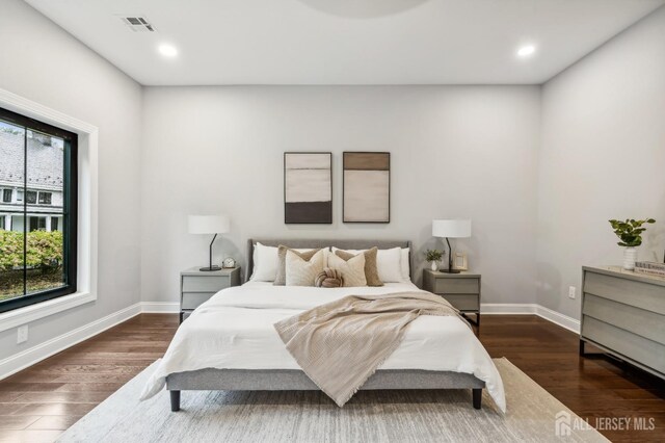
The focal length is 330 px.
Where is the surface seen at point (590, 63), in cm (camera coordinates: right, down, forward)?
(278, -170, 357)

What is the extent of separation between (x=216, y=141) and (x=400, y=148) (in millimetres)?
2443

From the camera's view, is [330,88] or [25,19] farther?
[330,88]

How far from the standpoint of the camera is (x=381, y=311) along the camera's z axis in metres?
2.43

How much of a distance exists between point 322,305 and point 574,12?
328 centimetres

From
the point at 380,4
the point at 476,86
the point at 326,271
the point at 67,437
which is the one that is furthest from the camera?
the point at 476,86

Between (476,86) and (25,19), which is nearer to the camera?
(25,19)

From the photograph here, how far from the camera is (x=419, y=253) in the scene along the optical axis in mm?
4379

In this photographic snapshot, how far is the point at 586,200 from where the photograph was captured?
3.63 m

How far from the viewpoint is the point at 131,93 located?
13.7 feet

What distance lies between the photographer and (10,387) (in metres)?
2.43

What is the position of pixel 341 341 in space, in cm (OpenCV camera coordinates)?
(6, 78, 214)

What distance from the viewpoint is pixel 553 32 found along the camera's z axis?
3.15 metres

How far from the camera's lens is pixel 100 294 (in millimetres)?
3664

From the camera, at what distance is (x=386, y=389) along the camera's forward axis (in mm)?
2260

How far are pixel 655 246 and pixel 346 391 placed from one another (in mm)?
2948

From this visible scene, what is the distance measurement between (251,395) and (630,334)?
2914 mm

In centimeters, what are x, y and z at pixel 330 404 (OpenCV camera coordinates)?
(-1, 121, 220)

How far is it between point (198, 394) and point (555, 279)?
410 cm

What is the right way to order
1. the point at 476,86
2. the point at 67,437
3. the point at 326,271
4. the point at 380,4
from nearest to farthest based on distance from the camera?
the point at 67,437 → the point at 380,4 → the point at 326,271 → the point at 476,86

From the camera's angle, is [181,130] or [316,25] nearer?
[316,25]

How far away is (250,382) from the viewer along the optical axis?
2.13 metres

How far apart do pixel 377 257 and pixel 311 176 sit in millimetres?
1383
